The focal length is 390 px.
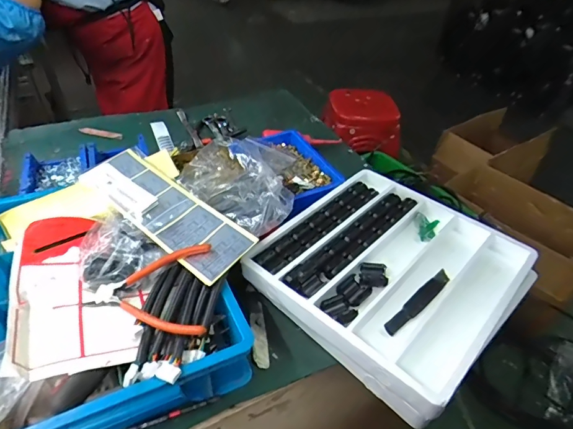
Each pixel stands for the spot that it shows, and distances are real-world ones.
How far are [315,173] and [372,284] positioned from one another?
0.26m

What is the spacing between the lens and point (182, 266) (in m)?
0.48

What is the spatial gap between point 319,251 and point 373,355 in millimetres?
161

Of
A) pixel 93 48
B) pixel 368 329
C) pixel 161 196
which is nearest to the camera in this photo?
pixel 368 329

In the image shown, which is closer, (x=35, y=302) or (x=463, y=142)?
(x=35, y=302)

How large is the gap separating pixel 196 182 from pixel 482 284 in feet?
1.52

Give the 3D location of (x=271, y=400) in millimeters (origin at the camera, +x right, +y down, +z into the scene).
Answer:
(-18, 221, 466)

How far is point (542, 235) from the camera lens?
68.61 inches

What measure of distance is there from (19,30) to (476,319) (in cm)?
120.2

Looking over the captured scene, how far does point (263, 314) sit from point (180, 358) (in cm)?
16.0

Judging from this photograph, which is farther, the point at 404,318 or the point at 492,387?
the point at 492,387

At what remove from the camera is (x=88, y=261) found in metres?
0.47

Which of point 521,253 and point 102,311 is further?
point 521,253

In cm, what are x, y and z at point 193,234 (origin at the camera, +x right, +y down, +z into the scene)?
(-12.0, 2.5, 50.3)

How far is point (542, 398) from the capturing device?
4.261ft

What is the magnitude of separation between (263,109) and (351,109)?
827 mm

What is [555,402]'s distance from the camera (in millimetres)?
1295

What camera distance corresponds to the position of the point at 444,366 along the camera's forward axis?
0.64 m

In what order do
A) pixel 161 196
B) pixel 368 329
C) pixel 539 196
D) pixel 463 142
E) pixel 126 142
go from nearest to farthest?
pixel 368 329, pixel 161 196, pixel 126 142, pixel 539 196, pixel 463 142

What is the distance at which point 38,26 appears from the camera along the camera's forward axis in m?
1.00

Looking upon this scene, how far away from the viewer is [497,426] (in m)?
1.23

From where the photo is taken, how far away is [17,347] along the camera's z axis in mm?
372

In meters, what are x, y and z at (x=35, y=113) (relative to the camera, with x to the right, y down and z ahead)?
(-1.212, -0.489, 1.887)
